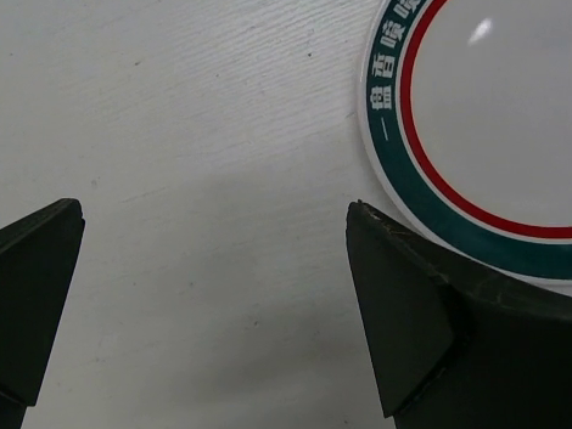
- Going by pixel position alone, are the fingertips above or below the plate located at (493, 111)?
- below
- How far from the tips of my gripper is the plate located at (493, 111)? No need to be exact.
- 0.16 m
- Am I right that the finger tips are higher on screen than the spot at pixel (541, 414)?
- yes
